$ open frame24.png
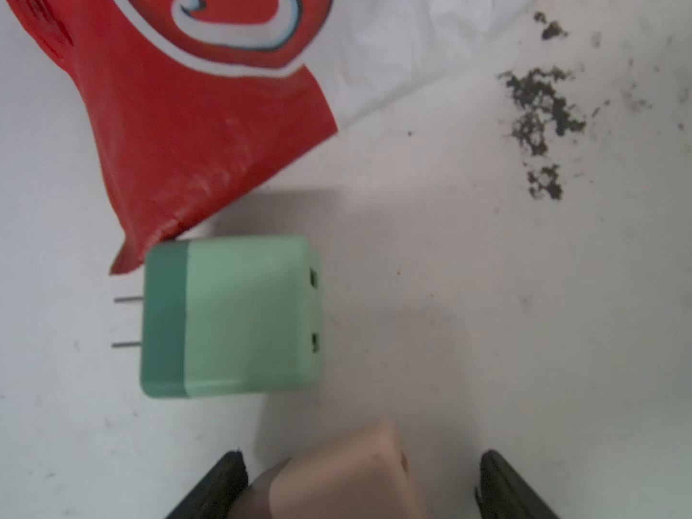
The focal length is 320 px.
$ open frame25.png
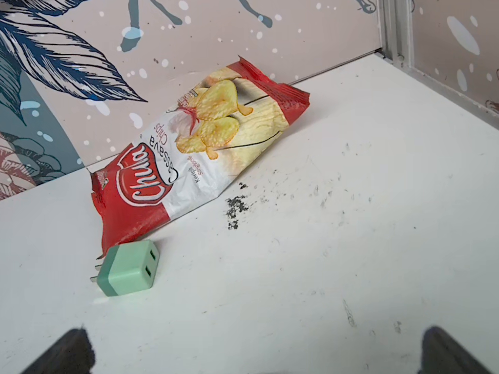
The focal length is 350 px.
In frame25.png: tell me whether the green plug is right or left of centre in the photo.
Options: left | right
left
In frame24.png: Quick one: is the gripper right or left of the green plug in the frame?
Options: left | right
right
